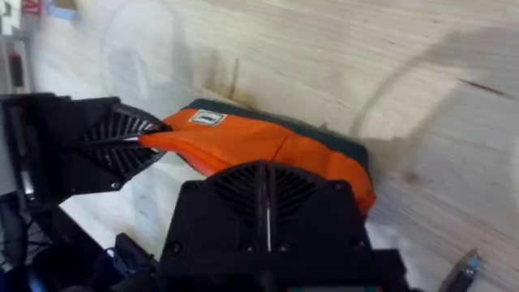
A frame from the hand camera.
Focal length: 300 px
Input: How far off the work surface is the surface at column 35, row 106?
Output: 15.2 cm.
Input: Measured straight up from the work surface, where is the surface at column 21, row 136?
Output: 16.7 cm.
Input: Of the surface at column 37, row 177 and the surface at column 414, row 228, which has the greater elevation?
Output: The surface at column 37, row 177.
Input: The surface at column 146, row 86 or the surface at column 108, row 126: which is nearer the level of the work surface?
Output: The surface at column 146, row 86.
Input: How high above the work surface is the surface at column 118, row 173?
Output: 11.1 cm.
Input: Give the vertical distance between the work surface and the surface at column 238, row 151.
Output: 9.9 cm.
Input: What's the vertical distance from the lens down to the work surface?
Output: 26.8 cm.
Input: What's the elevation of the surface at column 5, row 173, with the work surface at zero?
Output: 17.9 cm.
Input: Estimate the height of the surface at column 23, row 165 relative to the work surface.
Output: 16.9 cm.
